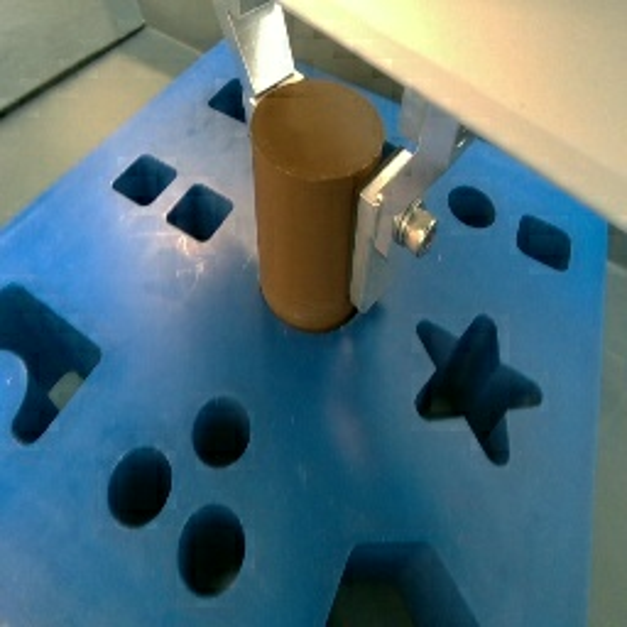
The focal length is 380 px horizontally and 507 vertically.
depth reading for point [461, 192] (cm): 18.4
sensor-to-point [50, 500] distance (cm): 11.0
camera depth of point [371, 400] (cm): 12.8
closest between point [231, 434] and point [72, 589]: point [72, 589]
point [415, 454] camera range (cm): 12.0
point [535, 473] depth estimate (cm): 11.9
